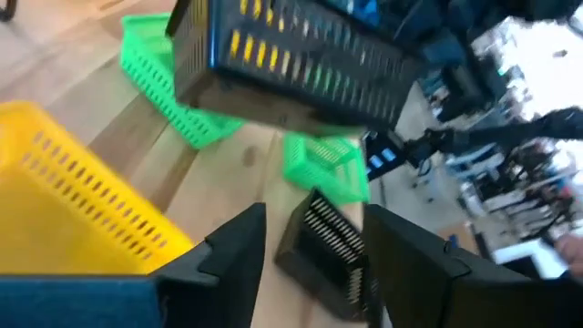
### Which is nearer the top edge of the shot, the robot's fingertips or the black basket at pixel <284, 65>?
the black basket at pixel <284, 65>

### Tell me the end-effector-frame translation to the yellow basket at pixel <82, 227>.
17.6 cm to the left, 6.7 cm down and 10.2 cm forward

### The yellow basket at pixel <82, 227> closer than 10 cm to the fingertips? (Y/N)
N

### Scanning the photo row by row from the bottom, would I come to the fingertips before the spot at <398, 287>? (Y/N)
N

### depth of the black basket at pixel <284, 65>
15.9 cm

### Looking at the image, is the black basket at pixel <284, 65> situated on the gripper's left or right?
left

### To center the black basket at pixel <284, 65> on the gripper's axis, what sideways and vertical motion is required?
1.5 cm to the left and 5.3 cm up

